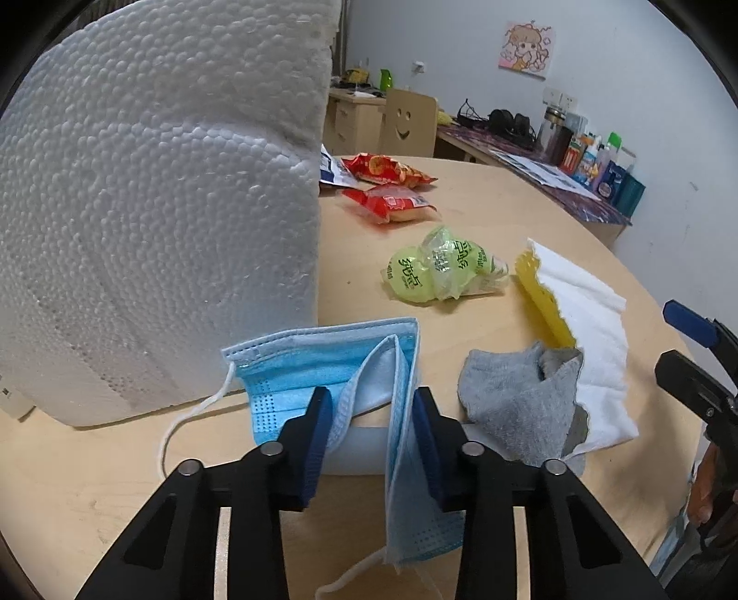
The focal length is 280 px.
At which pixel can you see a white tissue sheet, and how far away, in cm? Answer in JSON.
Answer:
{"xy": [595, 333], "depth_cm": 14.1}

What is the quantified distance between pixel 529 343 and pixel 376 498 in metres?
0.142

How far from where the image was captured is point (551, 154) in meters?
0.743

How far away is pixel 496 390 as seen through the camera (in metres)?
0.137

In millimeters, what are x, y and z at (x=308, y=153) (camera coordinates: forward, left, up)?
(64, 16, 44)

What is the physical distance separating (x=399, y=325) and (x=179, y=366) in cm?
9.4

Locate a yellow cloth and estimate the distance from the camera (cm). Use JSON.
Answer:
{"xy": [540, 296], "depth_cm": 18.3}

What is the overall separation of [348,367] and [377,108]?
153.2 cm

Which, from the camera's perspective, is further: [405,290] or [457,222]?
[457,222]

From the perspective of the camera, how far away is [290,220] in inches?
2.95

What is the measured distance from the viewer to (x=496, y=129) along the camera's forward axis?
86.2 cm

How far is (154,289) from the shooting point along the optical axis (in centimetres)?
6.6

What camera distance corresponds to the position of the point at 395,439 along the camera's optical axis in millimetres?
102

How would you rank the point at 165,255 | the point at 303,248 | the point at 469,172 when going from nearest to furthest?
the point at 165,255, the point at 303,248, the point at 469,172

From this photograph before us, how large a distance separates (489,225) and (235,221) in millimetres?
283

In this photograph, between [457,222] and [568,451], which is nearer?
[568,451]

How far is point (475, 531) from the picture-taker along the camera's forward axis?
46mm

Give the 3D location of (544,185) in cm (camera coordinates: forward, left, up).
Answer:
(47.9, -37.4, 29.3)

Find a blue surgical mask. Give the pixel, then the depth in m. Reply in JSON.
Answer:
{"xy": [323, 369], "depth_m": 0.121}

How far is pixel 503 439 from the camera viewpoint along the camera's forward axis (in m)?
0.110

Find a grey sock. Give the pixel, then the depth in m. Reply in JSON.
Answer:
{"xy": [517, 406], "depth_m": 0.104}

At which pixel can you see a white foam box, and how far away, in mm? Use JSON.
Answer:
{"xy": [162, 208], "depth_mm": 52}
